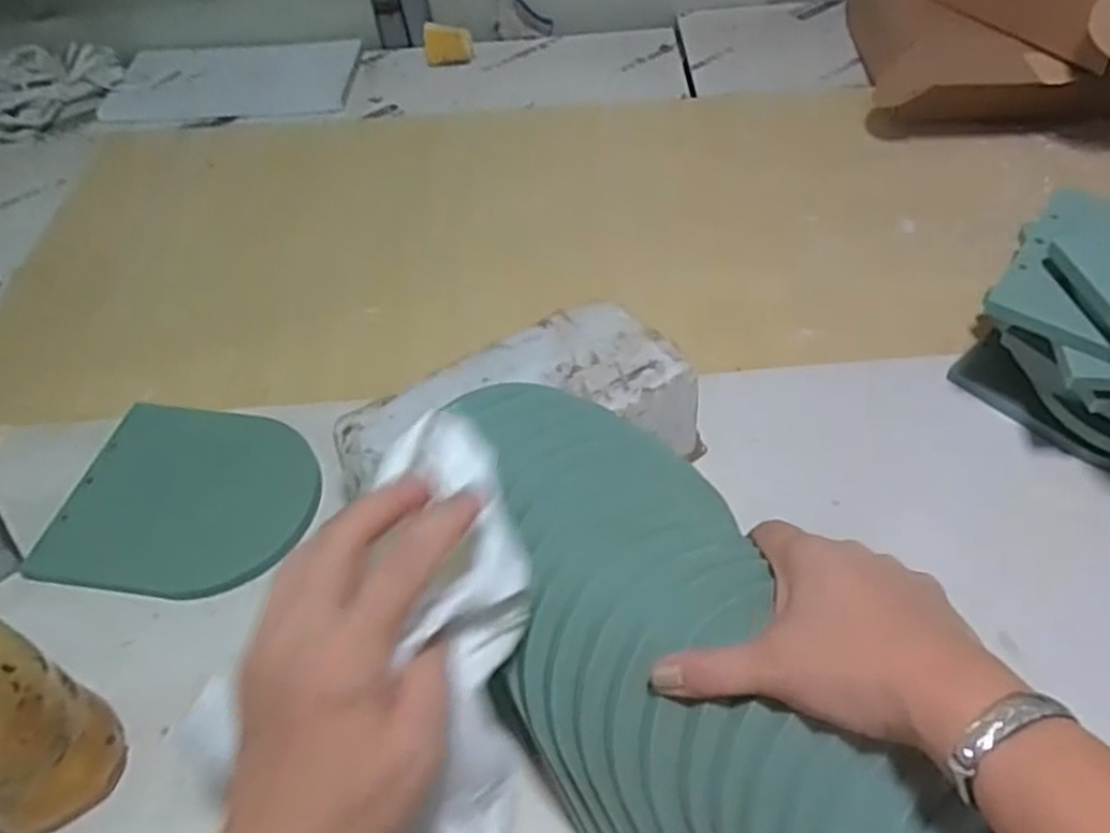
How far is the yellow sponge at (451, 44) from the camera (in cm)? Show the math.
Endpoints: (423, 44), (473, 44)
Physical size ≈ 6.3 cm
Apparent size = 473 − 423 = 50 px
Focal length ≈ 810 px
Distance from the camera = focal length × physical size / apparent size = 810 × 6.3 / 50 = 102.1 cm
